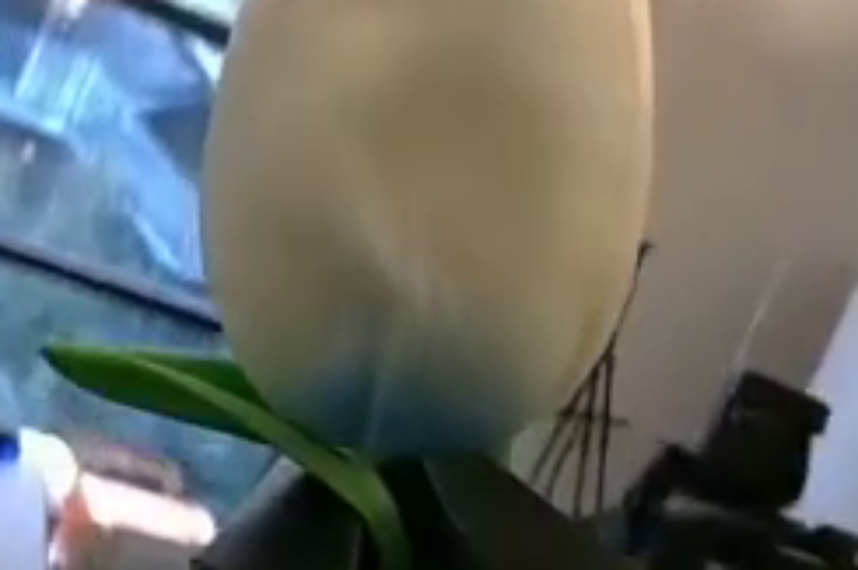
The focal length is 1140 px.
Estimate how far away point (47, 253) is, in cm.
360.7
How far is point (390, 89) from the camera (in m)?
0.093
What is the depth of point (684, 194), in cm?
371.9
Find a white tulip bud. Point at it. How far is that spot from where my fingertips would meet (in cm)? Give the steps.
Where the fingertips would meet: at (389, 472), depth ≈ 11.0 cm
White tulip bud: at (432, 117), depth ≈ 9.2 cm
Forward = object depth - fingertip depth = 9.2 - 11.0 = -1.8 cm
Right of the fingertips ≈ 0.2 cm
Down from the fingertips ≈ -3.2 cm
Straight-line distance = √(forward² + right² + down²) = √((-1.8)² + 0.2² + (-3.2)²) = 3.7 cm
